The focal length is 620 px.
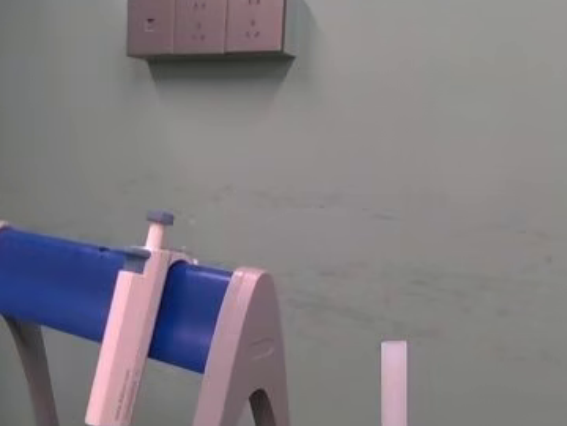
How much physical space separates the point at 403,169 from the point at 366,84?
0.390ft

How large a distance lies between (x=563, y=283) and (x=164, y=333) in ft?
1.480

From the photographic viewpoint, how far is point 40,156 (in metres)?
1.092

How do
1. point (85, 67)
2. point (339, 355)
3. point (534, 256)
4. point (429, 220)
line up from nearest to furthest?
point (534, 256) < point (429, 220) < point (339, 355) < point (85, 67)

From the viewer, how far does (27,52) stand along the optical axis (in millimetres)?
1102

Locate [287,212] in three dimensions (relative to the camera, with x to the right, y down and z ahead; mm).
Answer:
(7, -1, 844)

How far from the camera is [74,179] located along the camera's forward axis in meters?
1.051

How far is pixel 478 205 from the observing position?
0.709m

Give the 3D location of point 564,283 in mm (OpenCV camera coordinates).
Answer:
(313, 78, 658)

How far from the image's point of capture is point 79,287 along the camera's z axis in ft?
1.613

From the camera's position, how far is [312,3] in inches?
32.20

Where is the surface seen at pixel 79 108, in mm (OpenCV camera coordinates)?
(-323, -166, 1042)

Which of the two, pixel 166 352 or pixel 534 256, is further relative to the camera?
pixel 534 256

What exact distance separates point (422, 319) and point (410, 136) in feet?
0.738

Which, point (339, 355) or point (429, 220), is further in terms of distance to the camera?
point (339, 355)

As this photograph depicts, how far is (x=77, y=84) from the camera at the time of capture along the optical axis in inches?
41.05

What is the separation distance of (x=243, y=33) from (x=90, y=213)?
0.403 metres

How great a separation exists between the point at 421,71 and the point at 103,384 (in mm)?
517

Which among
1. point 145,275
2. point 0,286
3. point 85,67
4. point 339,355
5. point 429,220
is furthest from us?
point 85,67

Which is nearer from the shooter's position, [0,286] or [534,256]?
[0,286]

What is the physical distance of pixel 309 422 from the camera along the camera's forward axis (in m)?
0.833

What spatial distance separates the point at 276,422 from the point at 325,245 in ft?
1.299

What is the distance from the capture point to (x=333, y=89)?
80.5 cm
